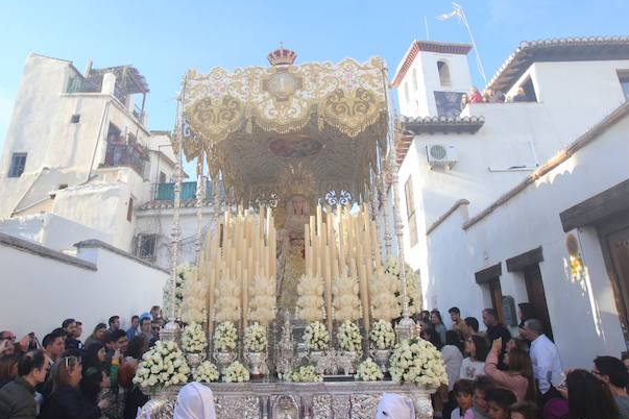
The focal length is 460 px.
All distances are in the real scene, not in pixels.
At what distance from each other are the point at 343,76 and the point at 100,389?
392cm

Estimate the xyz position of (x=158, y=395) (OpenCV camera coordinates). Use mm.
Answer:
(-1430, 1673, 4241)

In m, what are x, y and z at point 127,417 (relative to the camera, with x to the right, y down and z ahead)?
(-1.83, 2.01, 4.55)

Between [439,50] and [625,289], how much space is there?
51.9 ft

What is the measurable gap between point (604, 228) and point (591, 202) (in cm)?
36

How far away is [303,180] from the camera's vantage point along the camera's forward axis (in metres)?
6.80

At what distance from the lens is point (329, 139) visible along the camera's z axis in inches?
243

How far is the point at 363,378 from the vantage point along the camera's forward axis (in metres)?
4.29

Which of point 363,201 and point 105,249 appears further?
point 105,249

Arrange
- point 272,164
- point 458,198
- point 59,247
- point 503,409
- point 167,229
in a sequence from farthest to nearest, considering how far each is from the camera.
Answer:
point 167,229 → point 59,247 → point 458,198 → point 272,164 → point 503,409

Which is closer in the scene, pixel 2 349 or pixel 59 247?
pixel 2 349

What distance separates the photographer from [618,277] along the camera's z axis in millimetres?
5503

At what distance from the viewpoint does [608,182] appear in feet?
17.9

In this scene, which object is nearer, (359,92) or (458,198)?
(359,92)

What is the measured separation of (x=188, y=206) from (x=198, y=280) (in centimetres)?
1453

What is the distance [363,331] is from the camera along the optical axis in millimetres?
4783

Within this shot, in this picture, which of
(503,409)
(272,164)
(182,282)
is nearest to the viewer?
(503,409)

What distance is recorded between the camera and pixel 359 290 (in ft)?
15.9

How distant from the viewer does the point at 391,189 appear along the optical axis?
17.7ft

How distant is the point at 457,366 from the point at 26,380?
16.2 feet

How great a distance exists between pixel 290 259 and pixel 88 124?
18.0m

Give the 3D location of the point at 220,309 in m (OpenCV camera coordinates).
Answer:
(-0.93, 0.97, 4.57)

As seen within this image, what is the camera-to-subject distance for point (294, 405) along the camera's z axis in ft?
13.7
